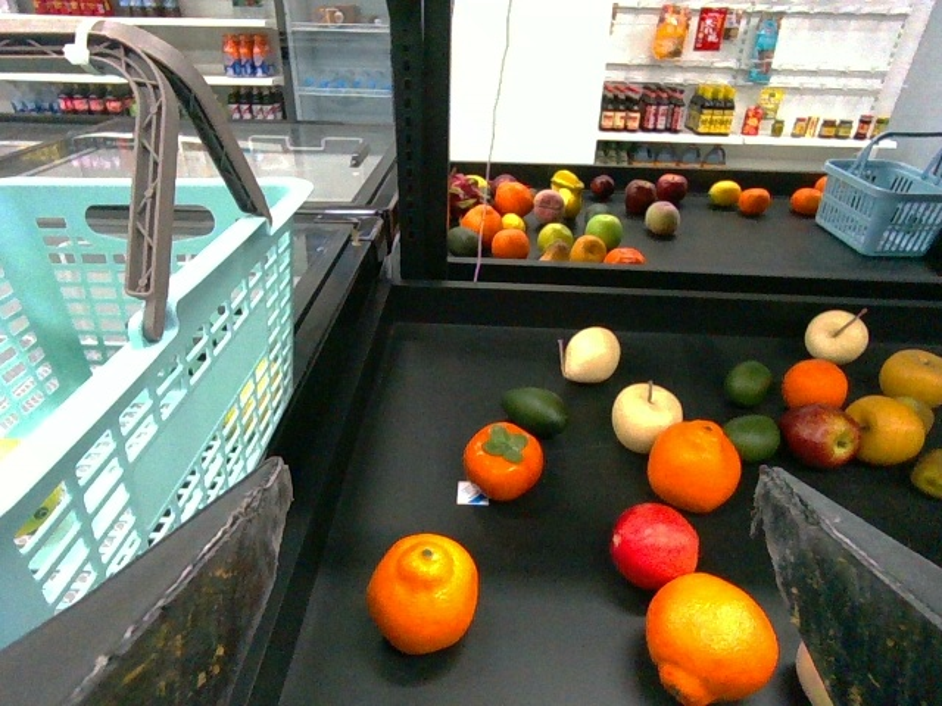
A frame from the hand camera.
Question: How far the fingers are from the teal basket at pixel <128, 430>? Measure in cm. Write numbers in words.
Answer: Twenty-two centimetres.

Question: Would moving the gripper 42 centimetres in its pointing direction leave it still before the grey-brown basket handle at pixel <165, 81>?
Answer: No.

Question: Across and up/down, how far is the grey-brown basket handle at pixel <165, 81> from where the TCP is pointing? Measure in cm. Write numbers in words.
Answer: Left fourteen centimetres, then up five centimetres.

